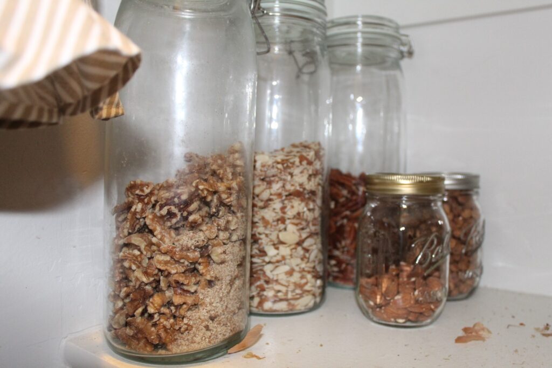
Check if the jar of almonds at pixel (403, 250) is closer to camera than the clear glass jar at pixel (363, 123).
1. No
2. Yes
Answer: 2.
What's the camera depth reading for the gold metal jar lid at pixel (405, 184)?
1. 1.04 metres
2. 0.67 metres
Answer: 2.
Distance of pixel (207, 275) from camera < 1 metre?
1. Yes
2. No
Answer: 1.
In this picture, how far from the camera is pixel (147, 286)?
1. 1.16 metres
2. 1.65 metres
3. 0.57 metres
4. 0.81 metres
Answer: 3.
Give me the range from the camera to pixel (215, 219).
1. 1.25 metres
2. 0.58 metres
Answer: 2.
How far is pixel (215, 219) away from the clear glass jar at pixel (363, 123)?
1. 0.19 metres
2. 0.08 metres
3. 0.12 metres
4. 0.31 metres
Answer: 4.
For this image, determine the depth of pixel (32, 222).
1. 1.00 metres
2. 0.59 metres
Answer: 2.
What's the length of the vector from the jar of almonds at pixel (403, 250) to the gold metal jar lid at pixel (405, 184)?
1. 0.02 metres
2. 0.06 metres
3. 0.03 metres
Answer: 2.
